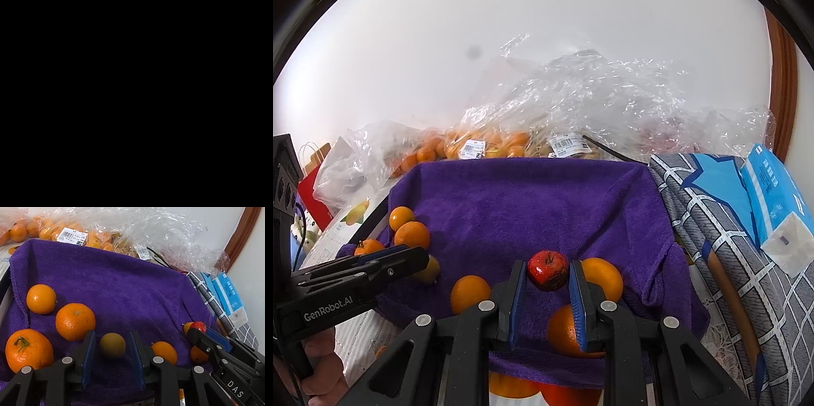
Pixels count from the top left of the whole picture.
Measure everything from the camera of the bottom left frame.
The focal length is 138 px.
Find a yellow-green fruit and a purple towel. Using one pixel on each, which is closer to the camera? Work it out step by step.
Yellow-green fruit: at (112, 345), depth ≈ 12.4 cm
Purple towel: at (114, 282), depth ≈ 22.4 cm
Comparison: 12.4 < 22.4
Answer: yellow-green fruit
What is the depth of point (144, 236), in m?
0.311
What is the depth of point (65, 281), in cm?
19.0
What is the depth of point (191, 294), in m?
0.252
